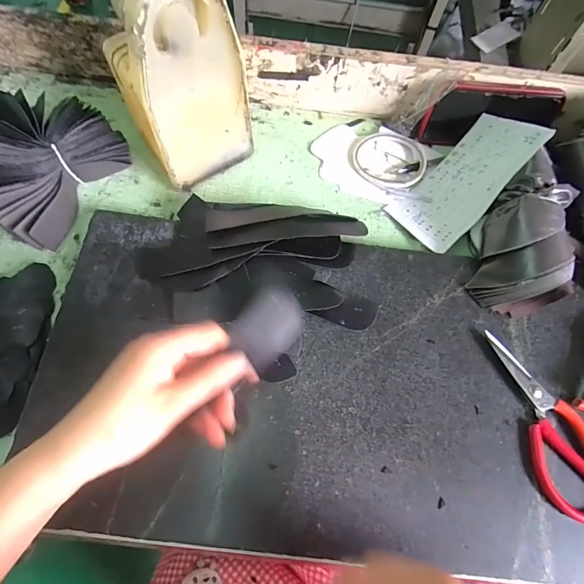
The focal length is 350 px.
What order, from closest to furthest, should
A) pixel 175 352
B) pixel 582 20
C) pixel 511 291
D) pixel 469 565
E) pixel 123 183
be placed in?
pixel 175 352
pixel 469 565
pixel 511 291
pixel 123 183
pixel 582 20

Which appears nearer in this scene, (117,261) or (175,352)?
(175,352)

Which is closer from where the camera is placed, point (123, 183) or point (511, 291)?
point (511, 291)

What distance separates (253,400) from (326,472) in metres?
0.091

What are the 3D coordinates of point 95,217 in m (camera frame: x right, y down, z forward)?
(-0.215, -0.081, 0.389)

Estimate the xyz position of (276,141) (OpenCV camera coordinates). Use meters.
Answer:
(-0.021, -0.201, 0.473)

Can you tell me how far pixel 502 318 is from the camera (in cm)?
37.5

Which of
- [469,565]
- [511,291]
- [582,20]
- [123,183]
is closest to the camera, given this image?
[469,565]

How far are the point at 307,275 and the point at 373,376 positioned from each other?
4.84 inches

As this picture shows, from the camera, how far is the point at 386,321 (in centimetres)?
36.7

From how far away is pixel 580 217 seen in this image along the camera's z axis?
1.283 feet

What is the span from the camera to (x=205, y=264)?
366 millimetres

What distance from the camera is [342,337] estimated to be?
14.15 inches

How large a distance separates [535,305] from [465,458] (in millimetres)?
176

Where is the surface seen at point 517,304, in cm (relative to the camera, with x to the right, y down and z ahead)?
(23.7, 1.3, 37.2)

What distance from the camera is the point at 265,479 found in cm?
31.2

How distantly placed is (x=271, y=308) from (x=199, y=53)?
24.6 centimetres

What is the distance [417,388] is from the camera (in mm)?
346

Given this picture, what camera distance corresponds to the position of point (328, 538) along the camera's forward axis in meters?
0.300

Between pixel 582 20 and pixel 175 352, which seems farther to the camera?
pixel 582 20

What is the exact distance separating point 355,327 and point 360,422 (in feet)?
0.298

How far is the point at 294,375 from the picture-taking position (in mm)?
343

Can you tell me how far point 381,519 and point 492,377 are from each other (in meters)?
0.173
